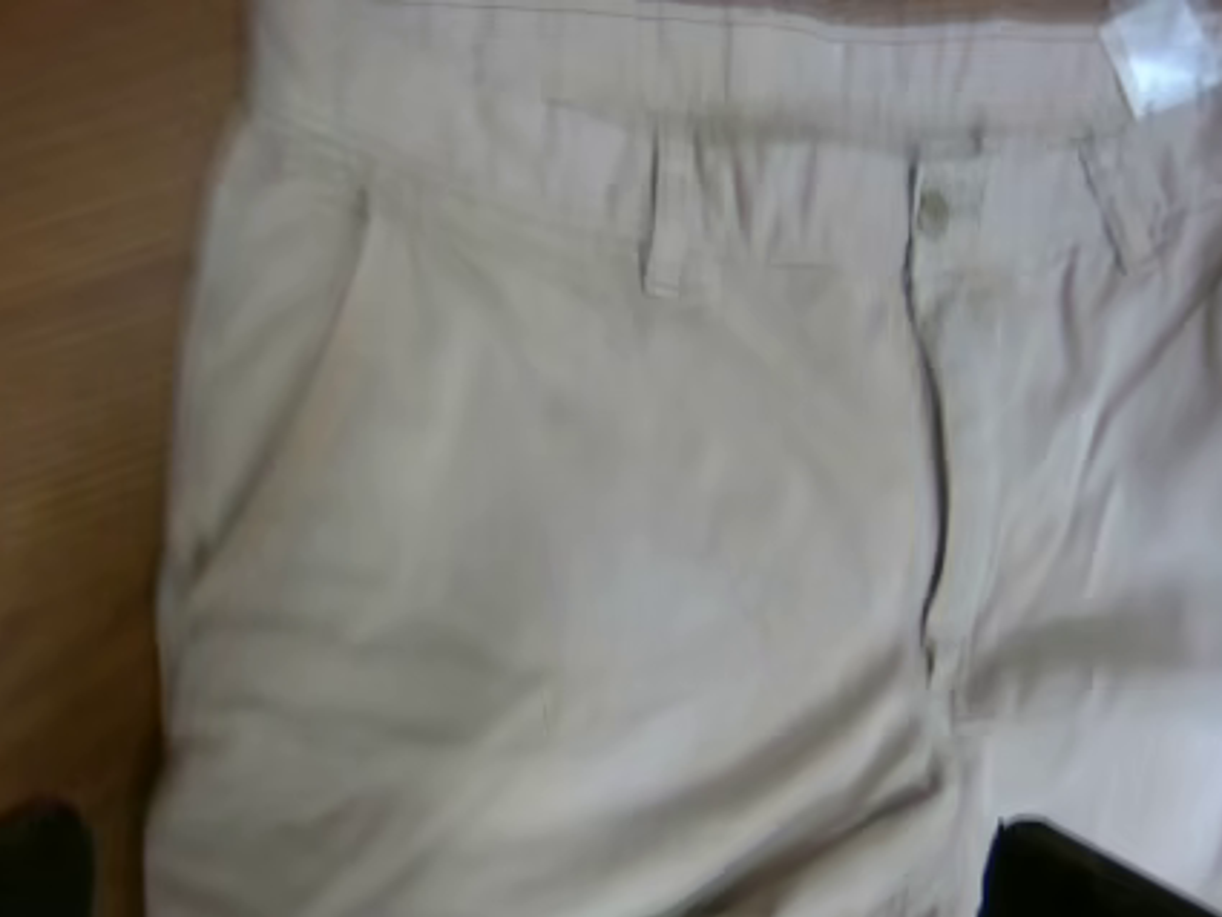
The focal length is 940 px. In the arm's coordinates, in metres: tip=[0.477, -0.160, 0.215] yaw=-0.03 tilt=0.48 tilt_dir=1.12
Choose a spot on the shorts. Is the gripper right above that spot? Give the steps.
Shorts: pixel (818, 478)
Going straight down, the gripper lands at: (400, 609)
Offset right in the picture ≈ 0.150 m
Offset up in the picture ≈ 0.046 m
Picture right, in the arm's axes = (cos(yaw), sin(yaw)) = (cos(-0.03), sin(-0.03)) = (1.000, -0.030)
Picture up, in the arm's axes = (-sin(yaw), cos(yaw)) = (0.030, 1.000)
Move = offset right * picture right + offset up * picture up = 0.150 * (1.000, -0.030) + 0.046 * (0.030, 1.000) = (0.151, 0.042) m
Target = tip + move = (0.477, -0.160) + (0.151, 0.042) = (0.628, -0.118) m
Distance to move = sqrt(0.151^2 + 0.042^2) = 0.157 m
Lined up (within 0.02 m)? 0.157 >= 0.02, so no
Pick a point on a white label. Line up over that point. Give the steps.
White label: pixel (1168, 58)
Going straight down, the gripper lands at: (400, 609)
Offset right in the picture ≈ 0.296 m
Offset up in the picture ≈ 0.213 m
Picture right, in the arm's axes = (cos(yaw), sin(yaw)) = (cos(-0.03), sin(-0.03)) = (1.000, -0.030)
Picture up, in the arm's axes = (-sin(yaw), cos(yaw)) = (0.030, 1.000)
Move = offset right * picture right + offset up * picture up = 0.296 * (1.000, -0.030) + 0.213 * (0.030, 1.000) = (0.302, 0.204) m
Target = tip + move = (0.477, -0.160) + (0.302, 0.204) = (0.779, 0.044) m
Distance to move = sqrt(0.302^2 + 0.204^2) = 0.364 m
Lined up before the move (within 0.02 m)? 0.364 >= 0.02, so no
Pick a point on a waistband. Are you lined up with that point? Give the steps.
Waistband: pixel (691, 127)
Going straight down, the gripper lands at: (400, 609)
Offset right in the picture ≈ 0.099 m
Offset up in the picture ≈ 0.167 m
Picture right, in the arm's axes = (cos(yaw), sin(yaw)) = (cos(-0.03), sin(-0.03)) = (1.000, -0.030)
Picture up, in the arm's axes = (-sin(yaw), cos(yaw)) = (0.030, 1.000)
Move = offset right * picture right + offset up * picture up = 0.099 * (1.000, -0.030) + 0.167 * (0.030, 1.000) = (0.104, 0.164) m
Target = tip + move = (0.477, -0.160) + (0.104, 0.164) = (0.581, 0.004) m
Distance to move = sqrt(0.104^2 + 0.164^2) = 0.194 m
Lined up (within 0.02 m)? 0.194 >= 0.02, so no
